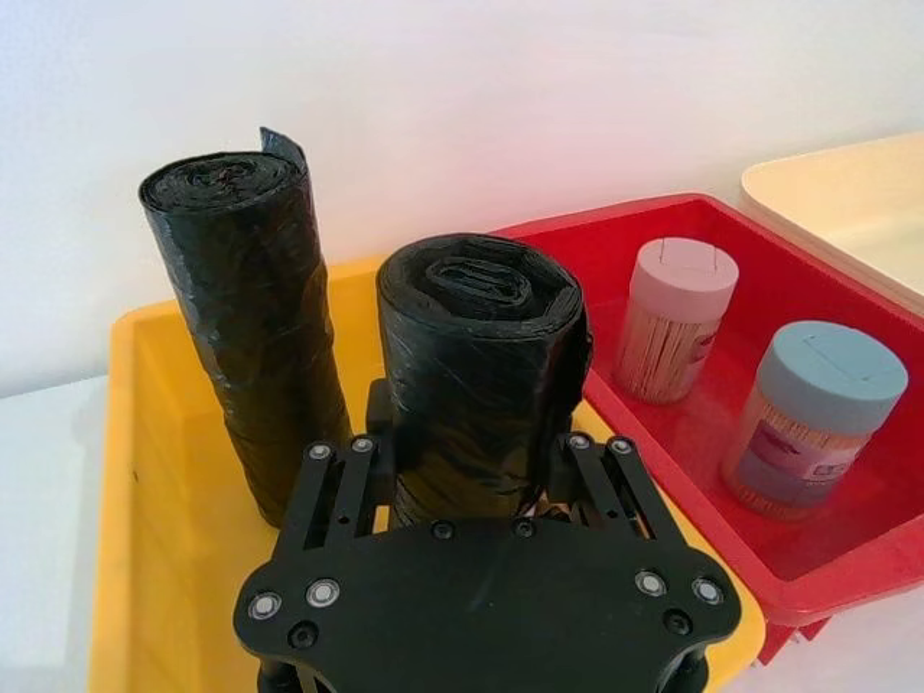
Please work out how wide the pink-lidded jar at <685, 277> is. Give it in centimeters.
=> 5.0 centimeters
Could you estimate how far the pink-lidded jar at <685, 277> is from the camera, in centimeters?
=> 30.2 centimeters
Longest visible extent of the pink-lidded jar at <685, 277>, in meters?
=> 0.099 meters
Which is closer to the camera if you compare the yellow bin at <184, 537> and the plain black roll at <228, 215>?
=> the plain black roll
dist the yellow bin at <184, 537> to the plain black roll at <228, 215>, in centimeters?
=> 18.5 centimeters
